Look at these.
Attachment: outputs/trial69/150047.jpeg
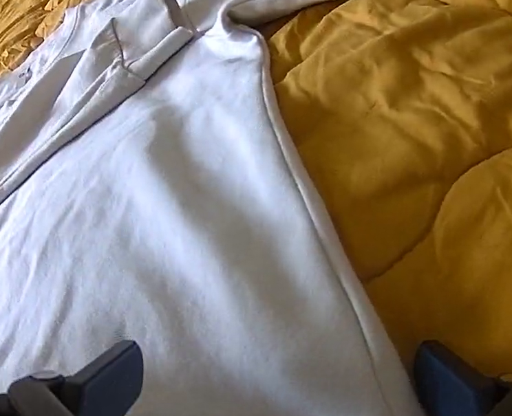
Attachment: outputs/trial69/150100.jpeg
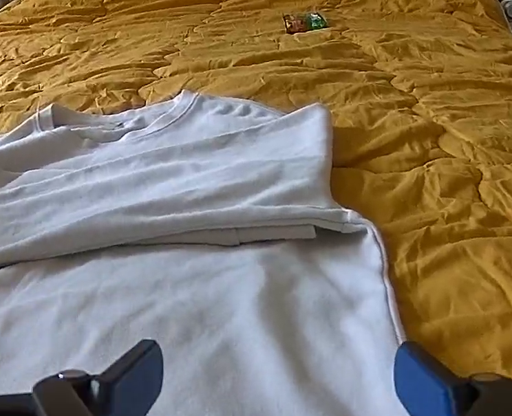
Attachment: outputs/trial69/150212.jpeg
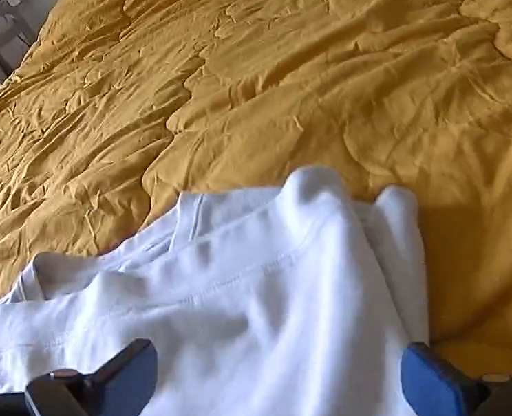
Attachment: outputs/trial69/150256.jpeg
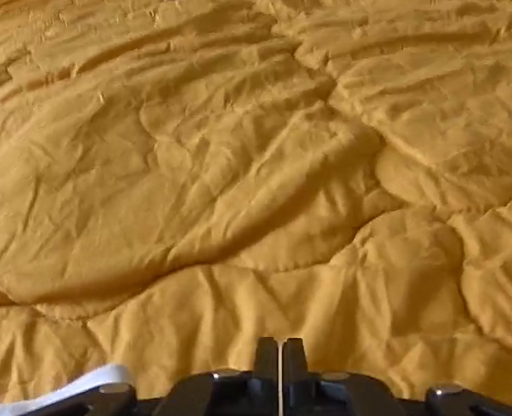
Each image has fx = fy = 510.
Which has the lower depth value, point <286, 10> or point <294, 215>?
point <294, 215>
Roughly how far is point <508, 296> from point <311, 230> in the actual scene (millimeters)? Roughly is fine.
approx. 104 mm
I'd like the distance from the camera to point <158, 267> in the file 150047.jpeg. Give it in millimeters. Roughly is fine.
approx. 198 mm
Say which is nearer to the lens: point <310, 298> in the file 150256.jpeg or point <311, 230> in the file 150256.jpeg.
point <310, 298> in the file 150256.jpeg
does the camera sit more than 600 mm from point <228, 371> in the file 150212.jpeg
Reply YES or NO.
NO
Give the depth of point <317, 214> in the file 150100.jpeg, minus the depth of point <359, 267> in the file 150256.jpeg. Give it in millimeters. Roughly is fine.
104 mm
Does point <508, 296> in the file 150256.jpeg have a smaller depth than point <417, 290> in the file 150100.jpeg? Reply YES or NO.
YES
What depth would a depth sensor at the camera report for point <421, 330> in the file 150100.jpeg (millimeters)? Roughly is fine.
approx. 241 mm
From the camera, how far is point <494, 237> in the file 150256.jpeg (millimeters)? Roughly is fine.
approx. 236 mm
